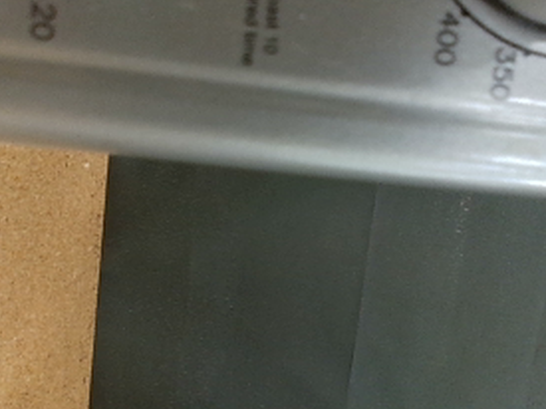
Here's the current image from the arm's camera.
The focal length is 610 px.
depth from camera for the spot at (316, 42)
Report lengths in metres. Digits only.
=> 0.072
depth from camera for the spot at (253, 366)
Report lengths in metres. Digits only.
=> 0.457
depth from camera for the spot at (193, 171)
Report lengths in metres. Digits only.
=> 0.441
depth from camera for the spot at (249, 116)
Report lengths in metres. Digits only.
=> 0.073
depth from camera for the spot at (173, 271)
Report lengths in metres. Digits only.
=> 0.453
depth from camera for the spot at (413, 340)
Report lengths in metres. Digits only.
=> 0.437
